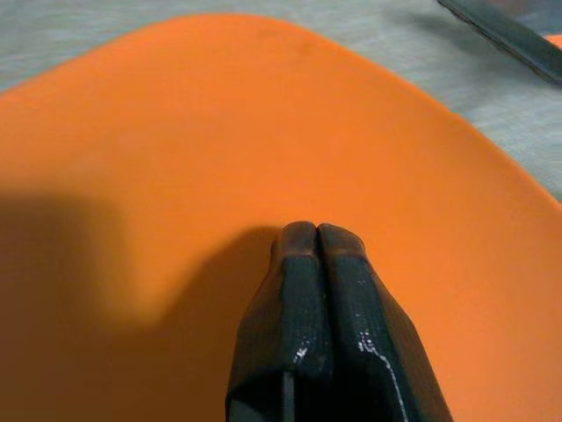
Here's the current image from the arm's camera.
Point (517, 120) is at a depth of 0.155 m.
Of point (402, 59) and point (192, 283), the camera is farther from point (402, 59).
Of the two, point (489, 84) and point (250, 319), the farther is point (489, 84).
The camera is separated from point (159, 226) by 0.104 m.
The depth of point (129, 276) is 0.095 m.
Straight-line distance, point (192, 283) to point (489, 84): 0.168 m.
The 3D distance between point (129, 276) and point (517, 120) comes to 0.167 m.
